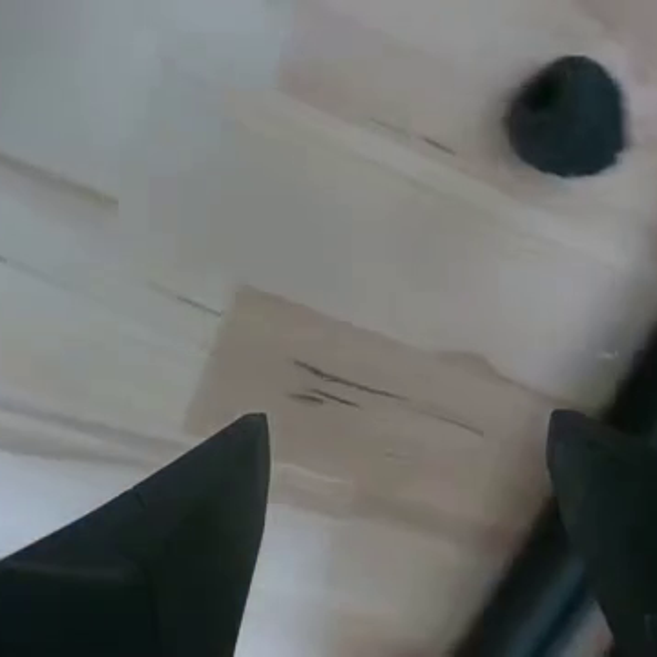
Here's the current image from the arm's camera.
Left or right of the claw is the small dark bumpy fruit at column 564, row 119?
right
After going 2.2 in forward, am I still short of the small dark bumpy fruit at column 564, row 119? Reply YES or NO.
NO
